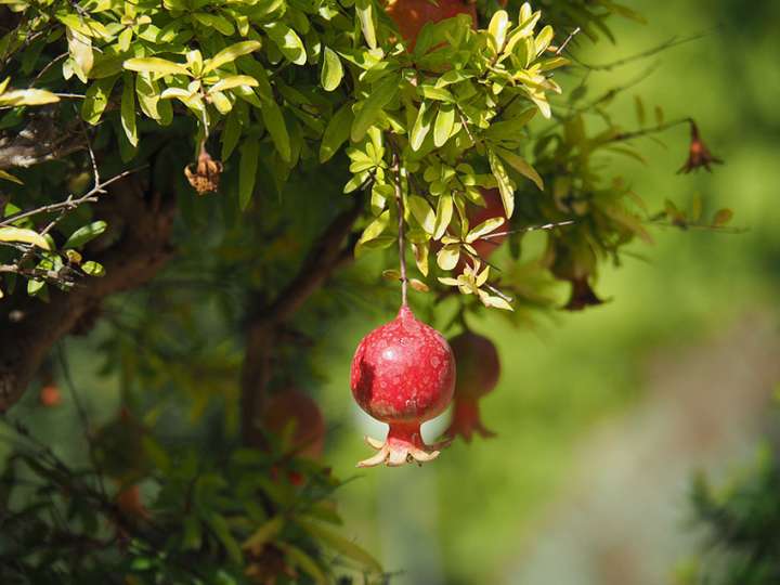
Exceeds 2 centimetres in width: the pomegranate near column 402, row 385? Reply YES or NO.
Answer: YES
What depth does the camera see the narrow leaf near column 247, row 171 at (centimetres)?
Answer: Around 80.1 centimetres
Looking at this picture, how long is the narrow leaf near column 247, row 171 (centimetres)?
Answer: Around 3.0 centimetres
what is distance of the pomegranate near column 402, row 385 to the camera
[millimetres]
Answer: Around 752 millimetres
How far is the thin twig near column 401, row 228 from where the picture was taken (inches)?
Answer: Around 30.2 inches
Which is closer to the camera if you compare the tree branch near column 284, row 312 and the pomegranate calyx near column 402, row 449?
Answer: The pomegranate calyx
